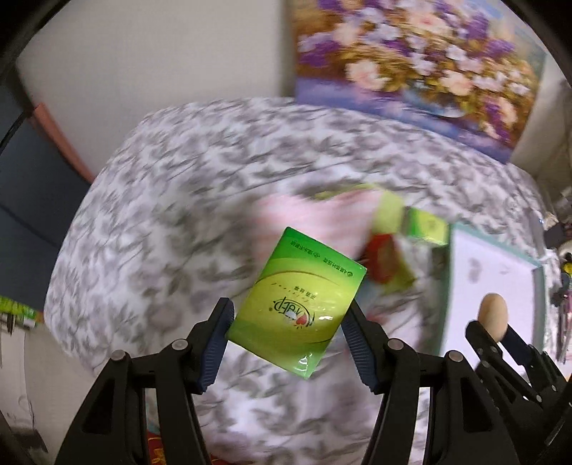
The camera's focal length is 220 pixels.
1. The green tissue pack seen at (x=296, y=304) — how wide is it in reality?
About 43 mm.
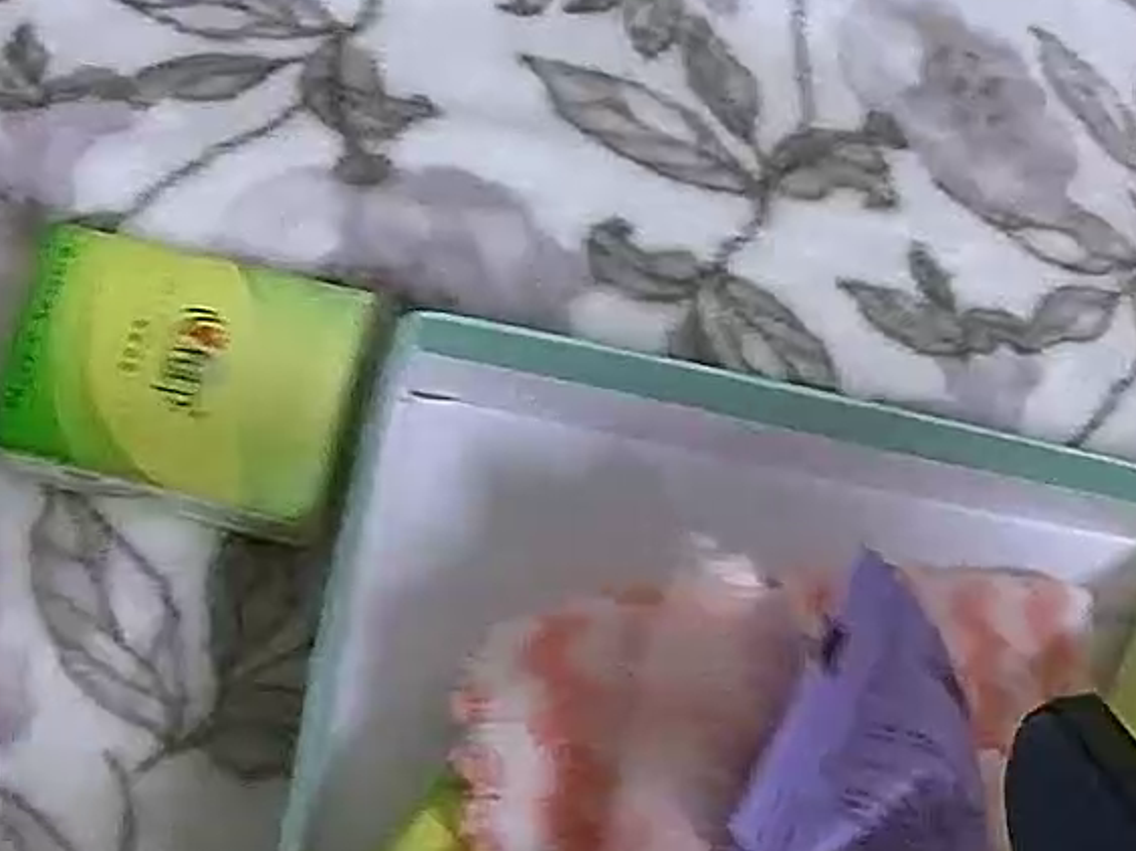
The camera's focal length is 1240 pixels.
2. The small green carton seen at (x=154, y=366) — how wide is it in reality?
About 63 mm.
